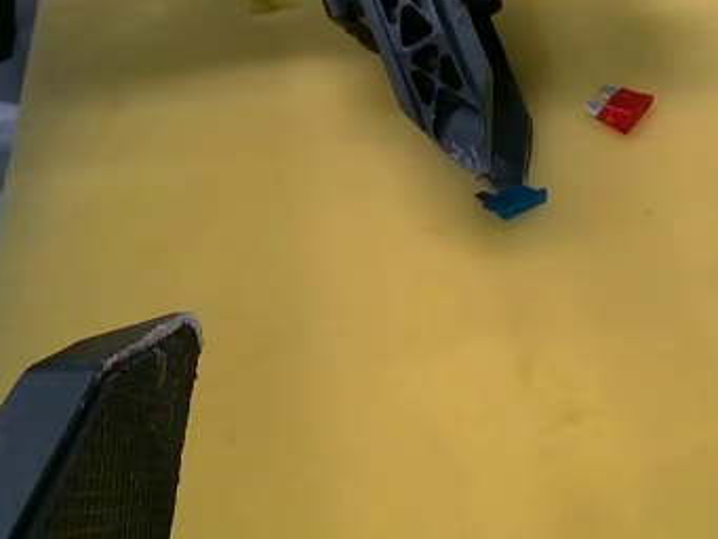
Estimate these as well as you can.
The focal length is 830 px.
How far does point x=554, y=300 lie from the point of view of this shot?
25 cm
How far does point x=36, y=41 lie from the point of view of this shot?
34 cm
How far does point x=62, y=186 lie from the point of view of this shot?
29 cm
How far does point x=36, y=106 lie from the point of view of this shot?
32 cm
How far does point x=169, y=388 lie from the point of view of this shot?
9 cm
